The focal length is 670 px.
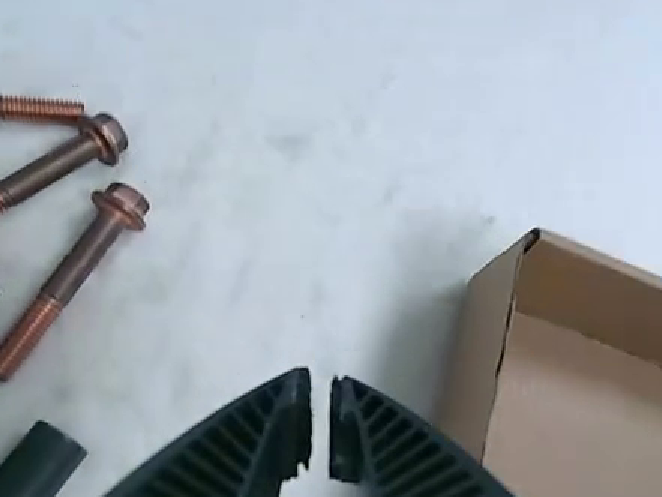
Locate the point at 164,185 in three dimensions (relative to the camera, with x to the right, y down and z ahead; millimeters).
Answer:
(-61, -23, 252)

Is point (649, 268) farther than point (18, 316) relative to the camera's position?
Yes

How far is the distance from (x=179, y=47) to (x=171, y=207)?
7.1cm

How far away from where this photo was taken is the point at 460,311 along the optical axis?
261 millimetres

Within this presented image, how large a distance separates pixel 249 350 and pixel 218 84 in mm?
109

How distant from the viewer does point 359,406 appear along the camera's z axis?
0.12 m

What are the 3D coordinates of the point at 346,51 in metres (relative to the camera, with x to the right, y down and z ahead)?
(0.007, -0.085, 0.296)

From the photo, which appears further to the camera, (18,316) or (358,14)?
(358,14)

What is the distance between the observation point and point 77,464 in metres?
0.21

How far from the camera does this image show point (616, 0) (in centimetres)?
36.1

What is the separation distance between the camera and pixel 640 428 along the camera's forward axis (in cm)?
25.8

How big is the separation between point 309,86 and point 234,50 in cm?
3.4

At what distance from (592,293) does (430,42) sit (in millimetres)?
138

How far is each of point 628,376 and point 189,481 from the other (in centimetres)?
21.9

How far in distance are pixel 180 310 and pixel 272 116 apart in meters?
0.09

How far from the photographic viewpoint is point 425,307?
0.845ft

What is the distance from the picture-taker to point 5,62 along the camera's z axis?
10.08 inches

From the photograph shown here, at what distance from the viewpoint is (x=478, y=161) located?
0.29m

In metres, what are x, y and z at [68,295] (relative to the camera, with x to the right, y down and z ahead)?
(-0.086, 0.015, 0.225)

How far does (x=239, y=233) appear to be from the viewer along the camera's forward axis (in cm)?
25.2
